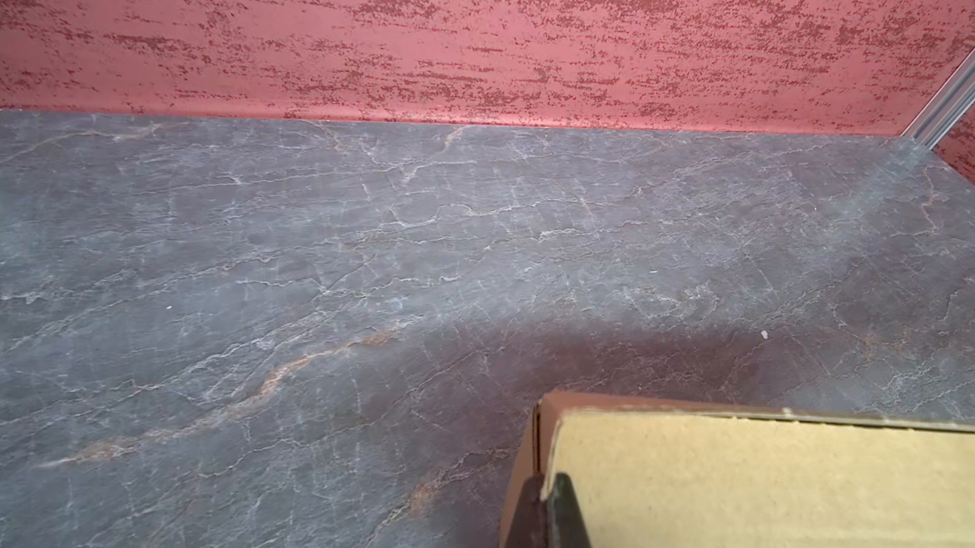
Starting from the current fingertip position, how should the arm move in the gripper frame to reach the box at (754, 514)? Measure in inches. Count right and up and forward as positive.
[+2.1, -0.4, +0.1]
